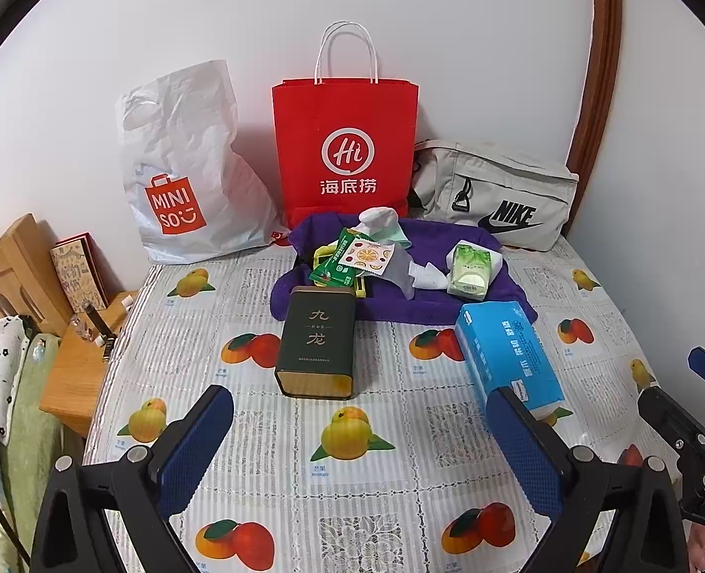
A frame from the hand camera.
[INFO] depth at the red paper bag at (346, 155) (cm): 46.8
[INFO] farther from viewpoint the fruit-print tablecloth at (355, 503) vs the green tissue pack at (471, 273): green tissue pack
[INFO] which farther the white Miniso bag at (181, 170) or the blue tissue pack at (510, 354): white Miniso bag
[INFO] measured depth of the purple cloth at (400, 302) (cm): 39.2
